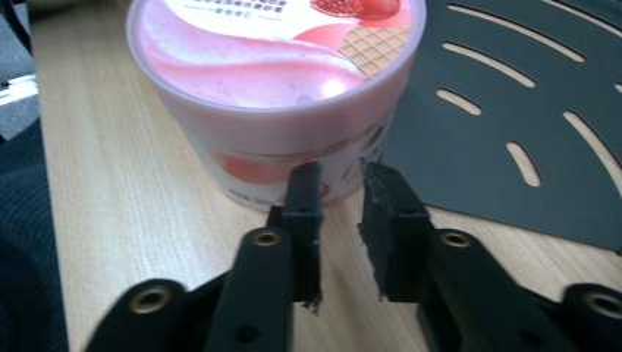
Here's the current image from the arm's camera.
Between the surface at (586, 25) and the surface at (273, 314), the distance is 10.3 inches.
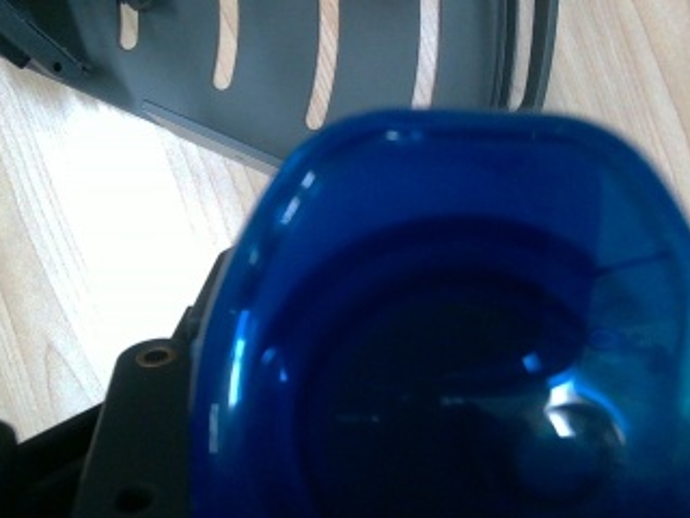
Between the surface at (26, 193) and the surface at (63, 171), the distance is 0.7 inches.
